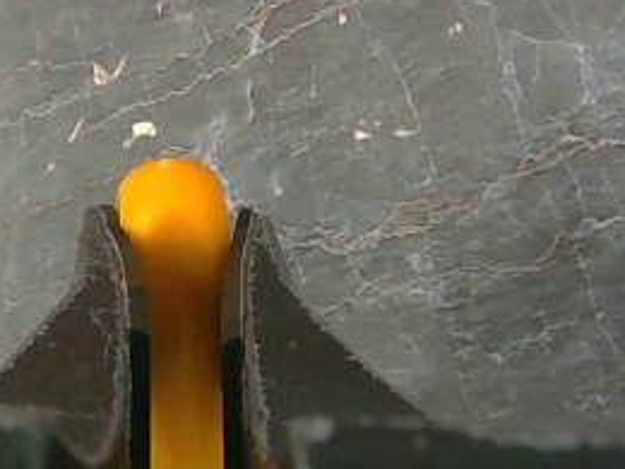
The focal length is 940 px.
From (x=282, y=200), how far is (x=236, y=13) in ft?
0.187

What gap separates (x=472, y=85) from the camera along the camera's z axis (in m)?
0.225

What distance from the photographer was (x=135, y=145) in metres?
0.258

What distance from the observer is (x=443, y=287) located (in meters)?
0.217

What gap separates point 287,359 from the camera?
0.326 feet

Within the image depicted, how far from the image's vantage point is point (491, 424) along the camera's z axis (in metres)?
0.206

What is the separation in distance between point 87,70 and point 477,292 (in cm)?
13.1

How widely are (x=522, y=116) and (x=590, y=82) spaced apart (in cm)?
1.6

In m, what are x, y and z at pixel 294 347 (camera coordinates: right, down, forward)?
(-0.002, 0.012, 0.103)

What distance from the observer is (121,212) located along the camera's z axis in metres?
0.128

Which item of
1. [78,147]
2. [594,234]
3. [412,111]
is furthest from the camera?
[78,147]

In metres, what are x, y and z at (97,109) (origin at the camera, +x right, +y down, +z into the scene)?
(-0.062, -0.036, 0.266)

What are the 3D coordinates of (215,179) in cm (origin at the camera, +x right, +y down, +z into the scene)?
(-1.4, -0.8, 13.0)

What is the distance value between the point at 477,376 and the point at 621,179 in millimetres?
52

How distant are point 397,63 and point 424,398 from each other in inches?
3.15

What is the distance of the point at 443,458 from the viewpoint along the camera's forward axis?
3.6 cm

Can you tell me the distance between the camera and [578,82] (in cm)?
21.6

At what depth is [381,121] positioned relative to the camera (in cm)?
23.2

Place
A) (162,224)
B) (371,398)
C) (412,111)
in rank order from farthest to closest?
(412,111)
(162,224)
(371,398)

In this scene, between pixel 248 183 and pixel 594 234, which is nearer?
pixel 594 234

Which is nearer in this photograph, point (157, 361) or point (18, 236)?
point (157, 361)

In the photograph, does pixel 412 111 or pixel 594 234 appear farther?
pixel 412 111

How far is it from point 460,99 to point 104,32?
11.0 centimetres
